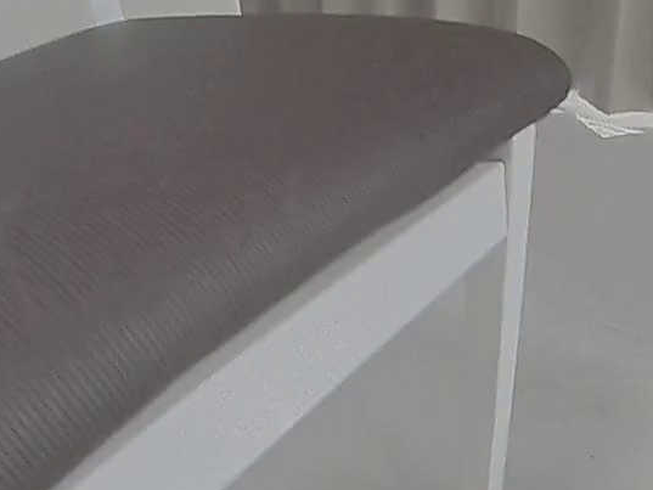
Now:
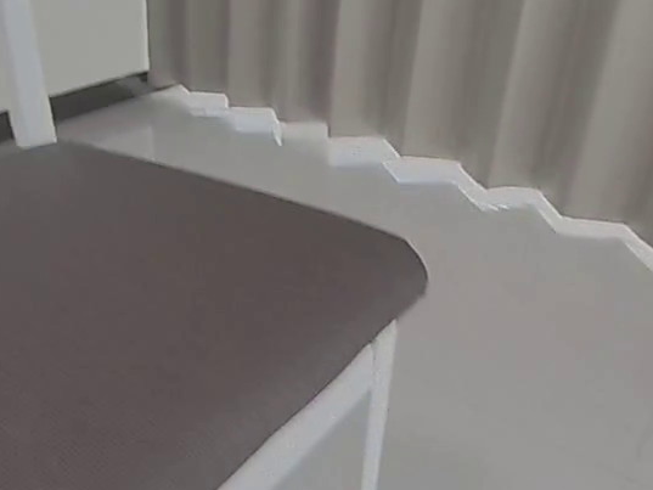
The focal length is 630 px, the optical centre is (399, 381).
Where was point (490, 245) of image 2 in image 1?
[616, 170]
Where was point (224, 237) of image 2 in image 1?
[312, 54]
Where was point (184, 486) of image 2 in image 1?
[239, 275]
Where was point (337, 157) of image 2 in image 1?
hidden
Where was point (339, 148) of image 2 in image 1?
hidden
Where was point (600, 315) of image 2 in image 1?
out of view
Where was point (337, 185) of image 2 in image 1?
hidden
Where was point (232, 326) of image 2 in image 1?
[320, 112]
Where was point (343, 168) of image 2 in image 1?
hidden
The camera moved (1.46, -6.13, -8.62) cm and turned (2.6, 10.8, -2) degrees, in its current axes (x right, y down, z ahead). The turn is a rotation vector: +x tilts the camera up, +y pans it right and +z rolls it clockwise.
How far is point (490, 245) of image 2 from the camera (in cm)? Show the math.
Same point in image 1: (616, 170)
Lens distortion: too large to triangulate
Estimated depth ≈ 136.1 cm
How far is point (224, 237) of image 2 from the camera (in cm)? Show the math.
Same point in image 1: (312, 54)
Lens distortion: too large to triangulate
Estimated depth ≈ 36.0 cm
